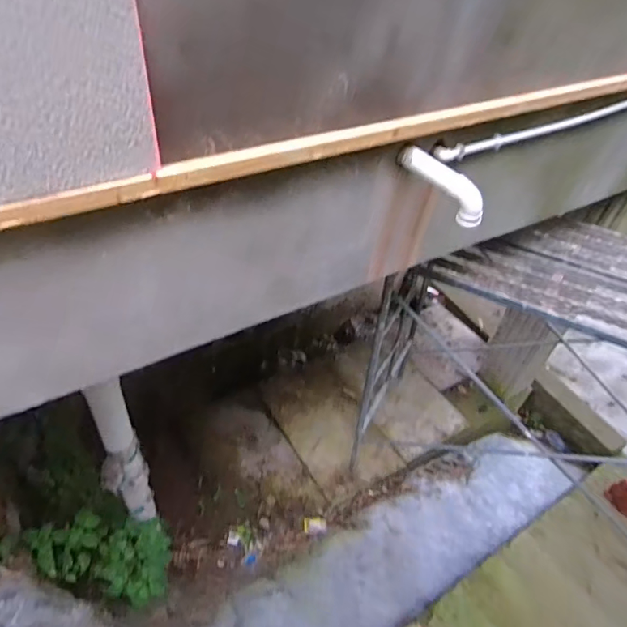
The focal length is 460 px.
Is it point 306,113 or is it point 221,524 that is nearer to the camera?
point 306,113

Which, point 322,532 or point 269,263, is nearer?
point 269,263

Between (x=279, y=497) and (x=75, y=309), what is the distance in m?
2.17

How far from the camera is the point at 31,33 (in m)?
0.59

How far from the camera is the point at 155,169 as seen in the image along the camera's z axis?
782 mm

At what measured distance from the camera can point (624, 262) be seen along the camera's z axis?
2.16m

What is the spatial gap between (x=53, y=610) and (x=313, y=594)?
3.393 ft

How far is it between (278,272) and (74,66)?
0.62 meters

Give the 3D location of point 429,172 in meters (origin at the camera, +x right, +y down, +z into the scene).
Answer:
(0.275, -0.333, 1.094)

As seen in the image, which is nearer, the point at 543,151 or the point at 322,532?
the point at 543,151

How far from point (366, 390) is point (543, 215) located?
45.03 inches

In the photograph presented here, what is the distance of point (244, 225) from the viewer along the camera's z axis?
1014 millimetres

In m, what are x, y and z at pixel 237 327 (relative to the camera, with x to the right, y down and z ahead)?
(-0.194, 0.036, 1.181)

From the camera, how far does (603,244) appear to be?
84.76 inches

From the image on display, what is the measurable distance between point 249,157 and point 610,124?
148.2cm

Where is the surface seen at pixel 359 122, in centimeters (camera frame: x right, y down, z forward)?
(9.8, -40.9, 99.0)

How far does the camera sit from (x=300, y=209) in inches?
42.53

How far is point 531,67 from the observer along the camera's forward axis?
1179mm

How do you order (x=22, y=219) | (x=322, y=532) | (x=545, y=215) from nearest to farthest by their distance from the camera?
(x=22, y=219)
(x=545, y=215)
(x=322, y=532)

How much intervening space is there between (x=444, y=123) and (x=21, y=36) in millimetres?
881

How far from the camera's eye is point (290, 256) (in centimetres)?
115.0

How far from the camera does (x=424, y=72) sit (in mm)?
1014

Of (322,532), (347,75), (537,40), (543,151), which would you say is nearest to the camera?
(347,75)
